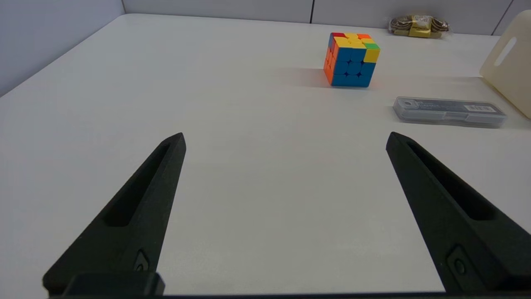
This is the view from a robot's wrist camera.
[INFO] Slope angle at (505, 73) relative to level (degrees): 86
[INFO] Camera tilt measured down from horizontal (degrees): 41
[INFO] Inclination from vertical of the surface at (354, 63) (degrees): 1
